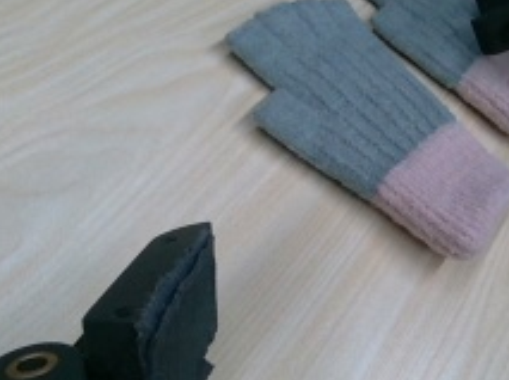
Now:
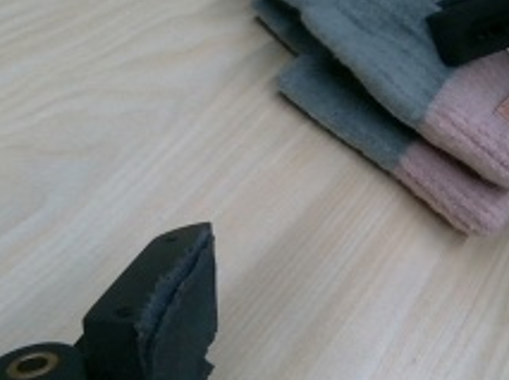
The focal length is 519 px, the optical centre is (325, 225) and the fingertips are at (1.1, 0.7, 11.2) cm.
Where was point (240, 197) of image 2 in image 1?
[219, 227]
